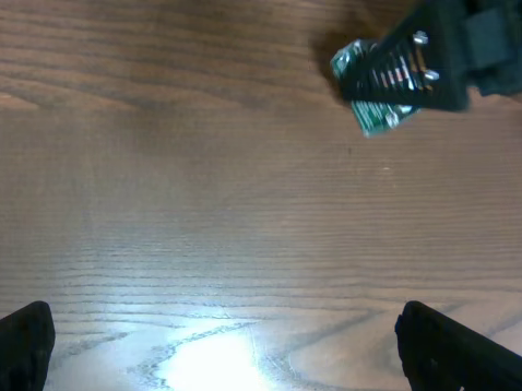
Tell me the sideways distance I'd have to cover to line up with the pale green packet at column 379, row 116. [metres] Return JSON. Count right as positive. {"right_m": 0.120}
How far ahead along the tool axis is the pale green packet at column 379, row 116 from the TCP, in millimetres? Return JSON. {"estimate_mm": 201}
